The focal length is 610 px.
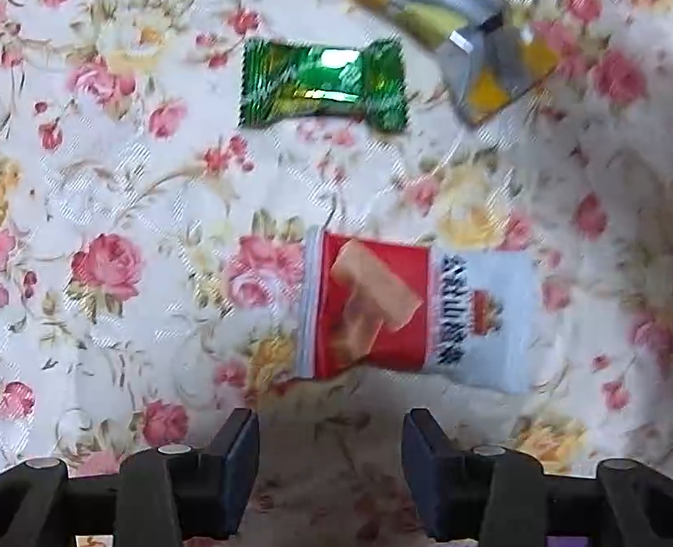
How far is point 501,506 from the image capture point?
8.0cm

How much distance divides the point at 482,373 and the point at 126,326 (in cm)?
11.4

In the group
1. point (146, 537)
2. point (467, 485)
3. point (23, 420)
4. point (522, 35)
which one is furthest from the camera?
point (522, 35)

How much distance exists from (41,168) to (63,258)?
0.034 m

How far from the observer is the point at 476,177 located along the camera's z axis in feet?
0.652

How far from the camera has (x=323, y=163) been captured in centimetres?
19.6

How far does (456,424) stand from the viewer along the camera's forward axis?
0.187m

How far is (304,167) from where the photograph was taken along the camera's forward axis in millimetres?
196

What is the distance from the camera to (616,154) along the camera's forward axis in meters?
0.204

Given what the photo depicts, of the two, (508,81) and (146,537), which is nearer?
(146,537)

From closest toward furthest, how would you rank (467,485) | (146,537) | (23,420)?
(146,537) < (467,485) < (23,420)

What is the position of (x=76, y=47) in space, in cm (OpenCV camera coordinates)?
(-9.5, -8.3, 19.7)

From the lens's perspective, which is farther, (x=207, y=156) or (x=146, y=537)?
(x=207, y=156)

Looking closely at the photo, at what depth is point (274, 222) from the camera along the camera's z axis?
0.193 m

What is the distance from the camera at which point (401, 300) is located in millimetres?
184

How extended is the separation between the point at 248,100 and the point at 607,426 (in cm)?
16.5

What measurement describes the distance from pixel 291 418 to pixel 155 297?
58mm

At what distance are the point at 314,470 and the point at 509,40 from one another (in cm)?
15.9

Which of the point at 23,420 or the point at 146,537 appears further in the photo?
the point at 23,420

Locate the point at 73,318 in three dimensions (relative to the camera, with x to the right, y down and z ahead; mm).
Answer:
(-86, 15, 184)

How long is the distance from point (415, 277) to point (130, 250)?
0.091 m

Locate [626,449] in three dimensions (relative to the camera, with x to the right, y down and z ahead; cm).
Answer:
(10.2, 6.1, 18.9)

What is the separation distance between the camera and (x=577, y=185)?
0.201m
